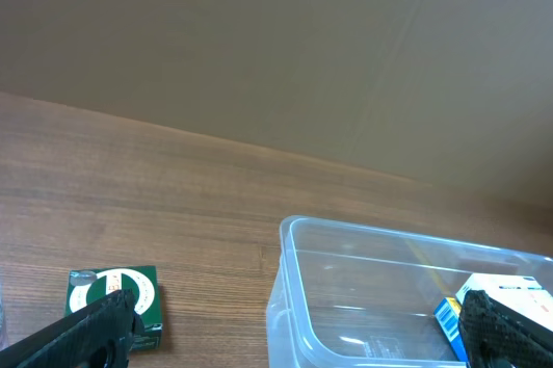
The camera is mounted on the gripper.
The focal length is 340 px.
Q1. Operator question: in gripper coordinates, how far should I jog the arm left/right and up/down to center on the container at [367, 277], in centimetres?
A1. right 7 and down 15

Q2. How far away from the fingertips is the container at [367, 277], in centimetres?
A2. 25

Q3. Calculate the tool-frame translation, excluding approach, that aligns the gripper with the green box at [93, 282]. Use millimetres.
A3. left 158 and down 105

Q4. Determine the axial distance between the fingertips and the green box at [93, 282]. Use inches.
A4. 5

